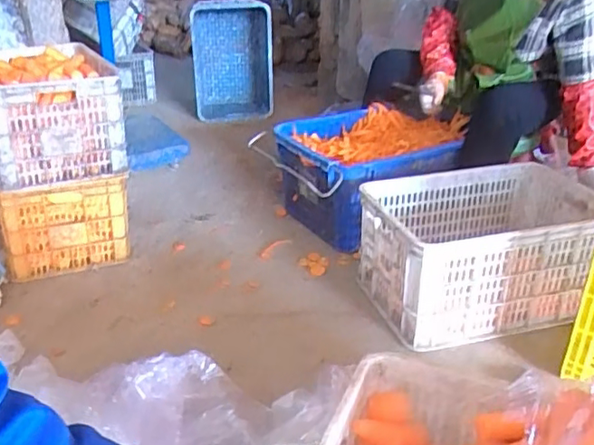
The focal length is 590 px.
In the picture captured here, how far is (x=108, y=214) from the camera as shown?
1562 millimetres

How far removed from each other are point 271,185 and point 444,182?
0.674 m

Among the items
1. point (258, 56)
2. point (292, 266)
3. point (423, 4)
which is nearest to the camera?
point (292, 266)

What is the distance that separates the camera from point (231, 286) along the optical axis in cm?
160.4

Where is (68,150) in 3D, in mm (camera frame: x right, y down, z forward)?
(-588, -185, 1476)

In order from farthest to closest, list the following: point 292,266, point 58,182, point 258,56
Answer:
1. point 258,56
2. point 292,266
3. point 58,182

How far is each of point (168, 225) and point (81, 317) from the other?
0.442 metres

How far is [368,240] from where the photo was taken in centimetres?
146.3

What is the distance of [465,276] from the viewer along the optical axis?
1.275 metres

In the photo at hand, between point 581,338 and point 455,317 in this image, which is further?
point 455,317

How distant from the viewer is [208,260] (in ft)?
5.573

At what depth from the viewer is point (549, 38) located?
1.681m

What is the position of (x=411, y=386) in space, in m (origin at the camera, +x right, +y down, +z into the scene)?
(0.168, 0.242, 0.874)

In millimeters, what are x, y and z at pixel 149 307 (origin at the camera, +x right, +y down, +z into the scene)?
(-384, 223, 1508)

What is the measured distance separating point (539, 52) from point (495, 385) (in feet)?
4.081

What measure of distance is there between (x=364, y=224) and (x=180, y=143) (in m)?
1.008

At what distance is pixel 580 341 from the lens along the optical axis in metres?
1.186

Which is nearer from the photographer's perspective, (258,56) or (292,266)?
(292,266)

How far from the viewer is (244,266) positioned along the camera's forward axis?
1667 millimetres

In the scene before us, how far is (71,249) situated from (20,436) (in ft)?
4.319

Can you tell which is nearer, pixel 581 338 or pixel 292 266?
pixel 581 338

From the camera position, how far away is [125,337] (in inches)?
55.89

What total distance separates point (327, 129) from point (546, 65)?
66.4 cm
